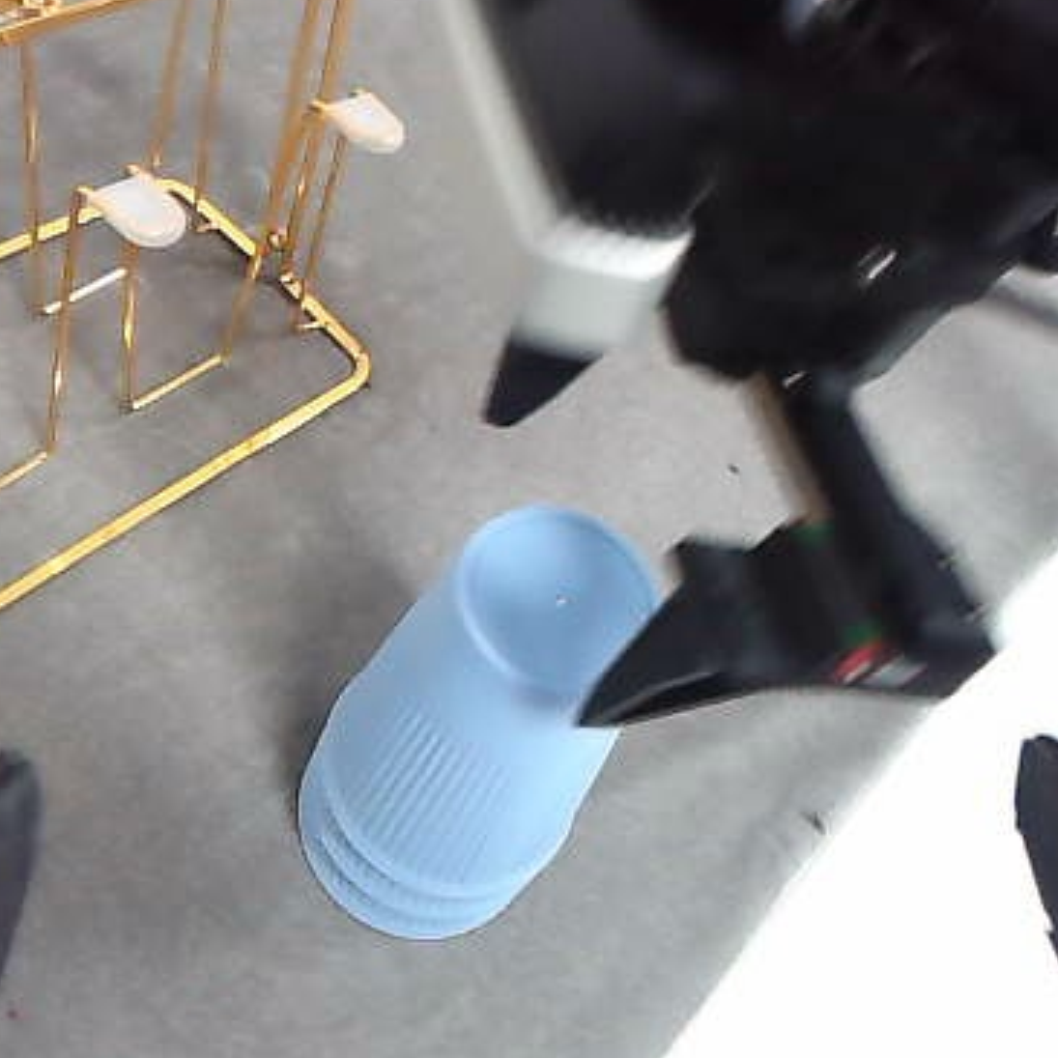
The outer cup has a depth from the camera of 349 millimetres.
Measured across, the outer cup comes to 72 millimetres.
